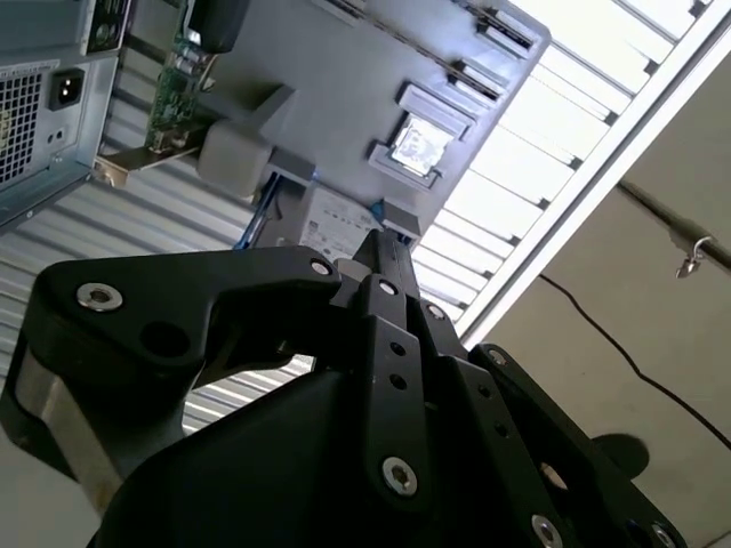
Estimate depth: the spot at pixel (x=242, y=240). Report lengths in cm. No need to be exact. That's 25 centimetres.
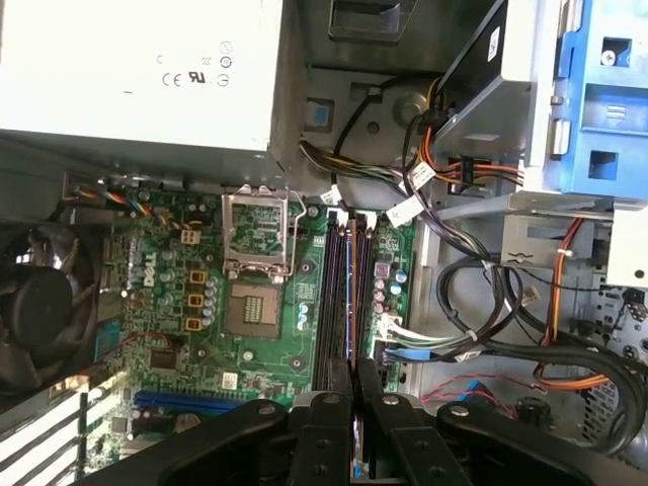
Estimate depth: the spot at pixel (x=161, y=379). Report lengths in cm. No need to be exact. That's 31 centimetres.
